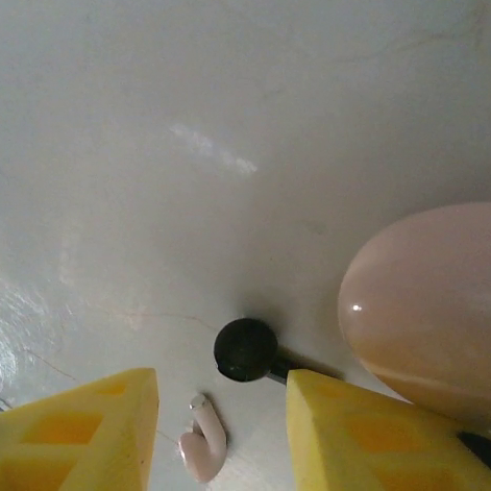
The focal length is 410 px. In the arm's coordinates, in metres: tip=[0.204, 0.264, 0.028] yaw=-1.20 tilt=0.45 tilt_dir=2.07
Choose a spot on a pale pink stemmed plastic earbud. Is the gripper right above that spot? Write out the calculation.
Pale pink stemmed plastic earbud: pixel (203, 449)
Spot straight below the gripper: (232, 371)
Offset right in the picture ≈ -0.014 m
Offset up in the picture ≈ -0.052 m
Picture right, in the arm's axes = (cos(yaw), sin(yaw)) = (cos(-1.20), sin(-1.20)) = (0.362, -0.932)
Picture up, in the arm's axes = (-sin(yaw), cos(yaw)) = (0.932, 0.362)
Move = offset right × picture right + offset up × picture up = -0.014 × (0.362, -0.932) + (-0.052) × (0.932, 0.362) = (-0.054, -0.006) m
Target = tip + move = (0.204, 0.264) + (-0.054, -0.006) = (0.150, 0.258) m
Distance to move = √((-0.054)² + (-0.006)²) = 0.054 m
Lined up (within 0.02 m)? 0.054 ≥ 0.02, so no
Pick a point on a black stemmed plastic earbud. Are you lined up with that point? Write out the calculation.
Black stemmed plastic earbud: pixel (247, 356)
Spot straight below the gripper: (232, 371)
Offset right in the picture ≈ 0.003 m
Offset up in the picture ≈ 0.004 m
Picture right, in the arm's axes = (cos(yaw), sin(yaw)) = (cos(-1.20), sin(-1.20)) = (0.362, -0.932)
Picture up, in the arm's axes = (-sin(yaw), cos(yaw)) = (0.932, 0.362)
Move = offset right × picture right + offset up × picture up = 0.003 × (0.362, -0.932) + 0.004 × (0.932, 0.362) = (0.005, -0.001) m
Target = tip + move = (0.204, 0.264) + (0.005, -0.001) = (0.209, 0.263) m
Distance to move = √(0.005² + (-0.001)²) = 0.005 m
Lined up (within 0.02 m)? 0.005 < 0.02, so yes
